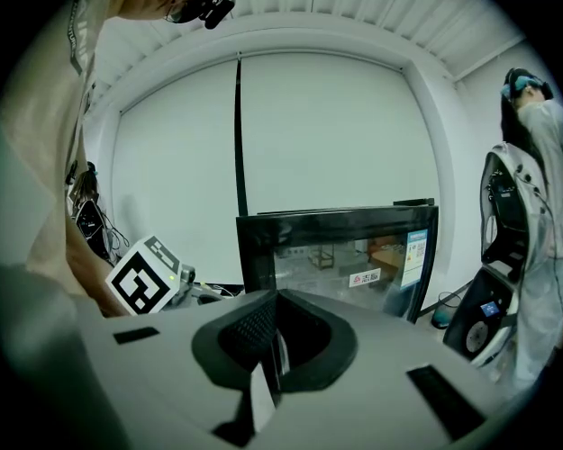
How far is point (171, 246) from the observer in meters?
0.932

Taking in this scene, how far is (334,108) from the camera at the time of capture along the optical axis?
0.801m

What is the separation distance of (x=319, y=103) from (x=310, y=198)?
2.475 ft

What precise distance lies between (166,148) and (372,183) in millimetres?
1654

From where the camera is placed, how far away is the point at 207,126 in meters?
0.817

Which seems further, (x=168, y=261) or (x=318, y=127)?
(x=318, y=127)

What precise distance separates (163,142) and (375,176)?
172.7cm

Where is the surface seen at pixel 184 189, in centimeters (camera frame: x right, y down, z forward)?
(-73.4, -26.9, 87.6)

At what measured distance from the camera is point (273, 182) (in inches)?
35.69

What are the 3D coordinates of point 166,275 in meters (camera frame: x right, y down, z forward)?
(-0.124, 0.055, 0.115)

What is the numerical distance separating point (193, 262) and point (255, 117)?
121.5 cm

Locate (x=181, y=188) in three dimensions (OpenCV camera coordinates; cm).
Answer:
(-76.1, -27.8, 87.5)

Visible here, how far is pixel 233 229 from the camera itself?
91.0 cm

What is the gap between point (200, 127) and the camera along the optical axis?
0.816 meters

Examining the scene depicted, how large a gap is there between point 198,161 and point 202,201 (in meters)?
0.301

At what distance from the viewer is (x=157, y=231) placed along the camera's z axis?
91.9cm

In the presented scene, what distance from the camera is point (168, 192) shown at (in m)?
0.878

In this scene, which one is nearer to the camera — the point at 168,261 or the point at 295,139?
the point at 168,261

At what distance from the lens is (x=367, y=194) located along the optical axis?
0.873 metres

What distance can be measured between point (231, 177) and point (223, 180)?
5.5 centimetres

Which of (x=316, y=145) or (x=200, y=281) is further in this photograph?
(x=200, y=281)
